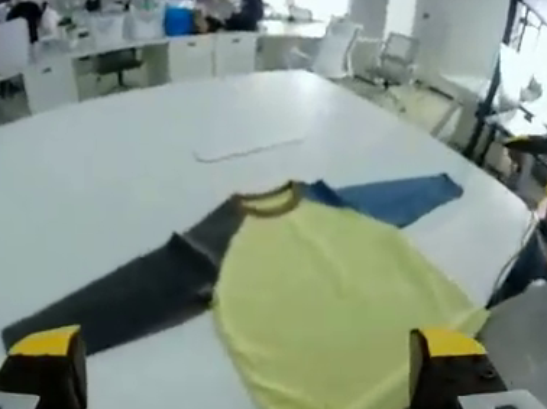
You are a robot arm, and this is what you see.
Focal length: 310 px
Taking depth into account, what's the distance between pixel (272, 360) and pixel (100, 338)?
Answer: 21.6 centimetres
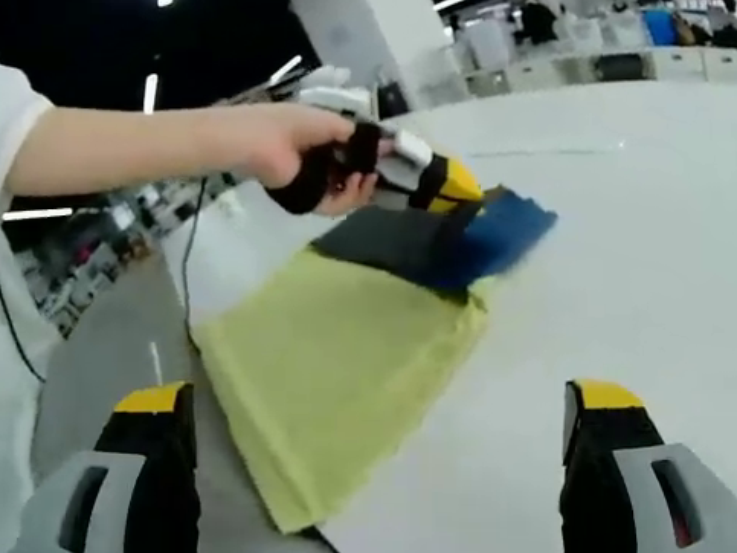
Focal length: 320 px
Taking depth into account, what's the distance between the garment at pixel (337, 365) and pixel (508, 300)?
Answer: 15.9 centimetres
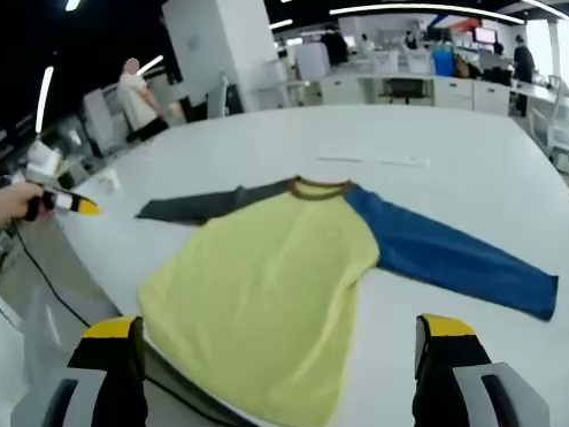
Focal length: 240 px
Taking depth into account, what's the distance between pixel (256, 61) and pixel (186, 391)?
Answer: 343.8 centimetres
